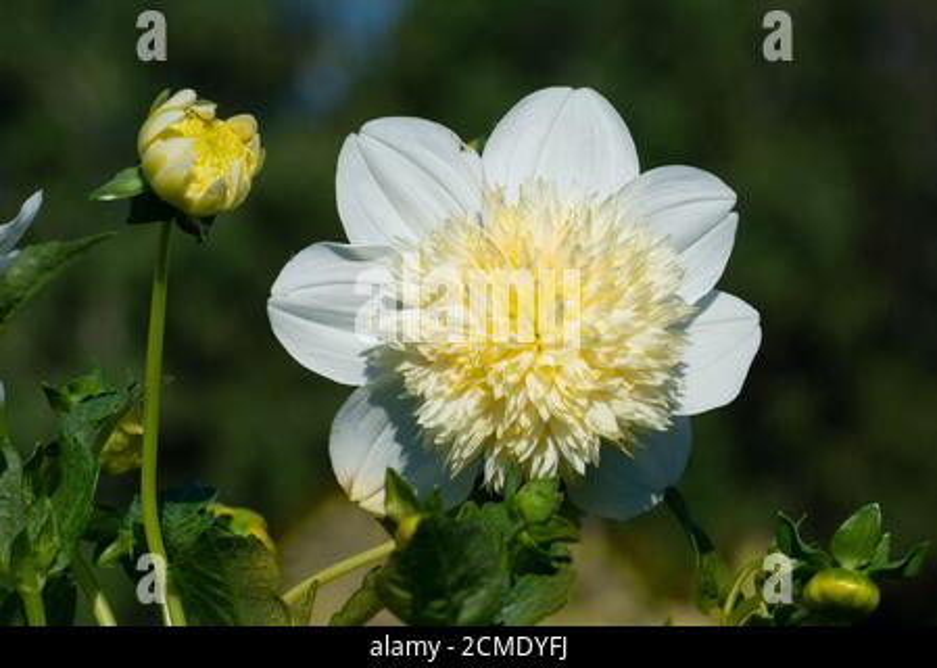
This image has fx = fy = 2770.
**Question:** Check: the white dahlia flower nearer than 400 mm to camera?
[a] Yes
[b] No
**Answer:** [b] No

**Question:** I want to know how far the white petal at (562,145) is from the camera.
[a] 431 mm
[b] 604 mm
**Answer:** [b] 604 mm

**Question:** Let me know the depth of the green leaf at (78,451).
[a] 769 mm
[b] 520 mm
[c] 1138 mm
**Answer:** [b] 520 mm

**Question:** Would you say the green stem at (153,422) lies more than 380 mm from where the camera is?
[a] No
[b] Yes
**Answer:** [b] Yes

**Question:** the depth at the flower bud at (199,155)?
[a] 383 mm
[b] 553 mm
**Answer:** [b] 553 mm

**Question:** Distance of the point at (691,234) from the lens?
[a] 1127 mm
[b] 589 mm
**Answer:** [b] 589 mm

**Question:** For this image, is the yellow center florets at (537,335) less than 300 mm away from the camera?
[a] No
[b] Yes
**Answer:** [a] No

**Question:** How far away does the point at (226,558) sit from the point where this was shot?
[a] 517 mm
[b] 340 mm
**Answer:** [a] 517 mm

